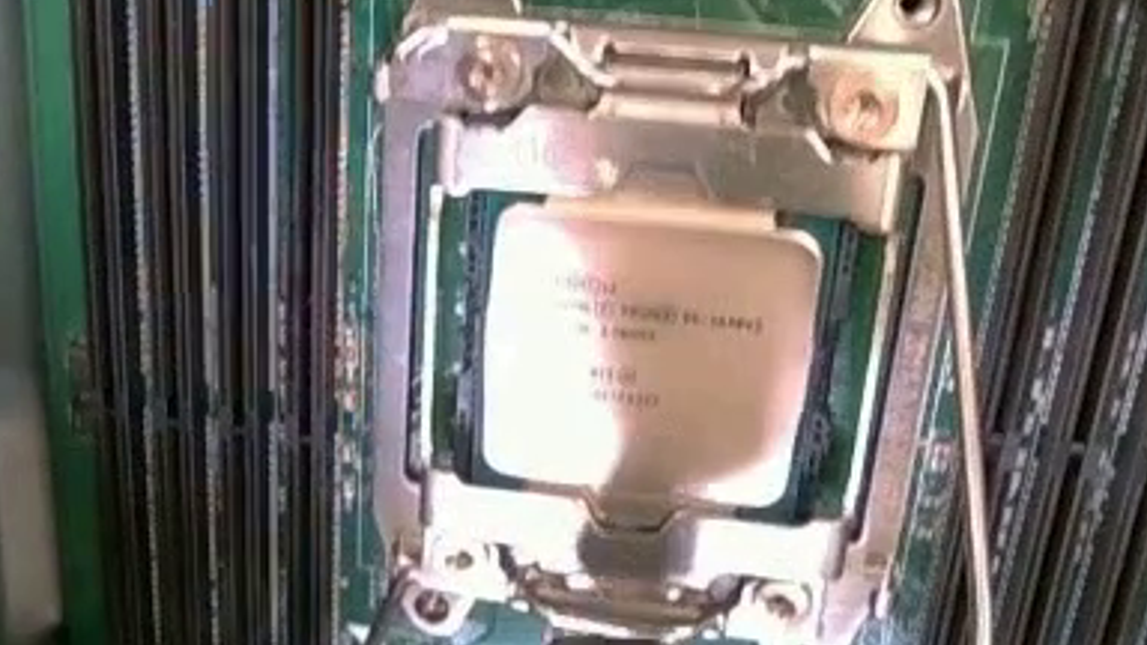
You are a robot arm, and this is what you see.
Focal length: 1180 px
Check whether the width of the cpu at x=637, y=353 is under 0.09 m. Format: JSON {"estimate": true}
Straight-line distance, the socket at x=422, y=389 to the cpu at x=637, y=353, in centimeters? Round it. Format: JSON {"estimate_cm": 3}
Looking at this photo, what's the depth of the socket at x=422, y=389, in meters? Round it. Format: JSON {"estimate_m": 0.17}
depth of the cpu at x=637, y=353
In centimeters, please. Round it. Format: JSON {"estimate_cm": 16}
